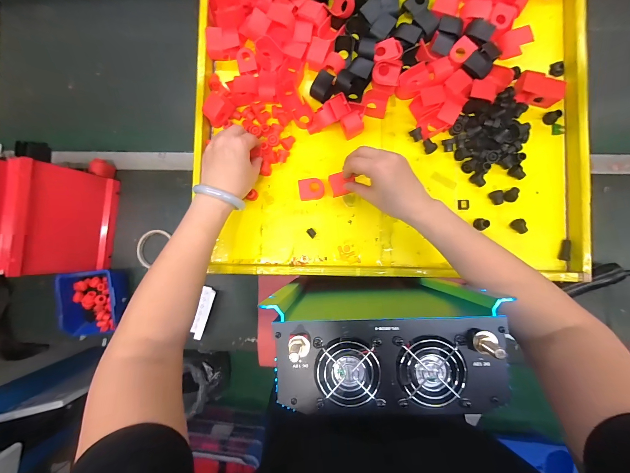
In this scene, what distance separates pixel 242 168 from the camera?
1.233 ft

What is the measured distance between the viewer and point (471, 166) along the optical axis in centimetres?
43.5

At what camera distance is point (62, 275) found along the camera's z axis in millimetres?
532

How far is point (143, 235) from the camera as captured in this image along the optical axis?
0.586 meters

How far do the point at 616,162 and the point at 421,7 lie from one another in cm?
48.9

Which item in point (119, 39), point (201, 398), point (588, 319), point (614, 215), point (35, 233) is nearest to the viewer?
point (588, 319)

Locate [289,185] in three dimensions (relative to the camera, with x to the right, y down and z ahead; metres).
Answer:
(-0.044, -0.089, 0.465)

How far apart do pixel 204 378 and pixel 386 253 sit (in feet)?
3.469

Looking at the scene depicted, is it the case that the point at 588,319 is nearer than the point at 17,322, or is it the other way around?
the point at 588,319

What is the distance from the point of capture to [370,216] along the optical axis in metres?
0.455

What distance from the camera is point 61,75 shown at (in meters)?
0.655

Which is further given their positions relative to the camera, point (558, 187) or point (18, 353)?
point (18, 353)

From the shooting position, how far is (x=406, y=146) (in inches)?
17.89

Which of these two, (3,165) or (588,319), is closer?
(588,319)

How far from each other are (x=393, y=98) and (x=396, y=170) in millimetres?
185

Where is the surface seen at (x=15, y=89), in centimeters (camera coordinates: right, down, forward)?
(-70.4, -34.5, 62.6)

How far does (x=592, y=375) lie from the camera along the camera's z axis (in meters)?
0.247

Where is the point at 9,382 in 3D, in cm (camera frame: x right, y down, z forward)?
(-85.0, 40.7, 74.2)

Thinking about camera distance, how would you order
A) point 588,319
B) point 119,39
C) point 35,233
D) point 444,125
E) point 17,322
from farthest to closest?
1. point 119,39
2. point 17,322
3. point 35,233
4. point 444,125
5. point 588,319

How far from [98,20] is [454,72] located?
87.6cm

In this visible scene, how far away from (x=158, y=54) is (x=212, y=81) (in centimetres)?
51.5

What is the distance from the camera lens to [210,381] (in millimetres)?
1152

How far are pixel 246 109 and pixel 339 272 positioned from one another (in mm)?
317
